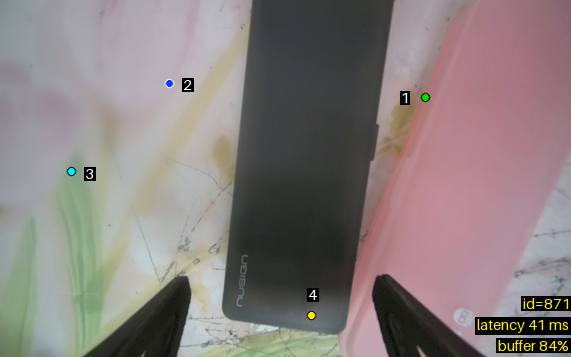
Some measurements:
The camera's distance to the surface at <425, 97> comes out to 11.9 centimeters.
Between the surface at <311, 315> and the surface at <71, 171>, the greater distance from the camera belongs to the surface at <71, 171>.
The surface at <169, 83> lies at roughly 12.6 centimeters from the camera.
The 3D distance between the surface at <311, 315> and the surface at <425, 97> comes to 13.3 centimeters.
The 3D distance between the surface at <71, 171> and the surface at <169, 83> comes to 8.7 centimeters.
